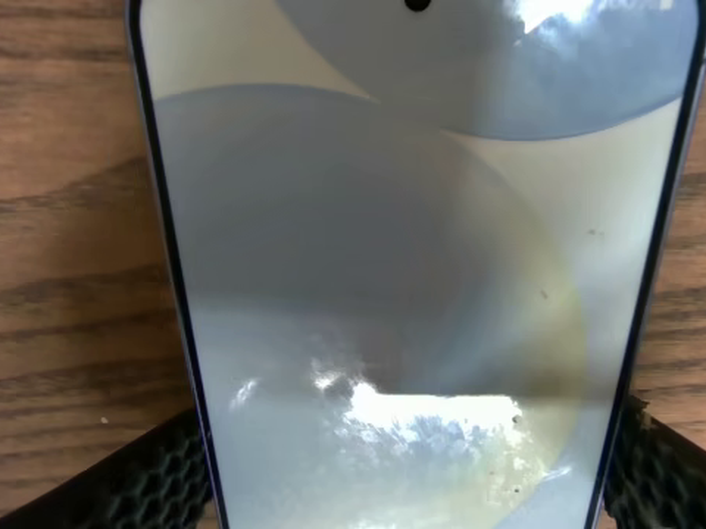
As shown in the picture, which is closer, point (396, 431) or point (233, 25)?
point (233, 25)

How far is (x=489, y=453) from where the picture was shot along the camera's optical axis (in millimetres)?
86

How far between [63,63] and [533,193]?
0.234 feet

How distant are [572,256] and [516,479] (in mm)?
46

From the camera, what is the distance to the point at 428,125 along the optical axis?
6.5 cm

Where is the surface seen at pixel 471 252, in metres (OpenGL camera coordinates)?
(0.018, 0.002, -0.072)

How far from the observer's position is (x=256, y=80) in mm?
65

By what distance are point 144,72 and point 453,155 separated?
0.04m

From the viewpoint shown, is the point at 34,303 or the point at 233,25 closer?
the point at 233,25

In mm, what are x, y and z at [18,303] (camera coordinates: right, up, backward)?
(-60, -7, -91)

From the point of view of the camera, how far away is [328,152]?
68 mm

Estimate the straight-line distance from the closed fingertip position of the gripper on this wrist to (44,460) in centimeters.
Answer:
7.3

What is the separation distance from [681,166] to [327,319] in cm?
5.9

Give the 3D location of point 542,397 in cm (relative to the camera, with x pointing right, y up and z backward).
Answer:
(3.3, -2.3, -8.1)

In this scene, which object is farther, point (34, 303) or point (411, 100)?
point (34, 303)

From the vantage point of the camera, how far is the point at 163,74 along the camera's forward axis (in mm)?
66

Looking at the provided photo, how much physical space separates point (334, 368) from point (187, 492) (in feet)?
0.11

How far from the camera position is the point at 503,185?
0.07 metres

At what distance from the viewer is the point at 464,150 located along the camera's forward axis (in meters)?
0.07

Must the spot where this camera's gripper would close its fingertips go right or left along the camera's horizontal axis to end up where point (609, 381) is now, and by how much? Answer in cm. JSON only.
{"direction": "right", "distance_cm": 3.7}

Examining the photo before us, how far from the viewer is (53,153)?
7.9cm

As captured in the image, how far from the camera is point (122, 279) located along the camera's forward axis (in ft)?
0.28

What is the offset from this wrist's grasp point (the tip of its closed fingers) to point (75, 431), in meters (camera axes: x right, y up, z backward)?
(-0.064, 0.000, -0.007)

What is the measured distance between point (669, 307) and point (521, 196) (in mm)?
38
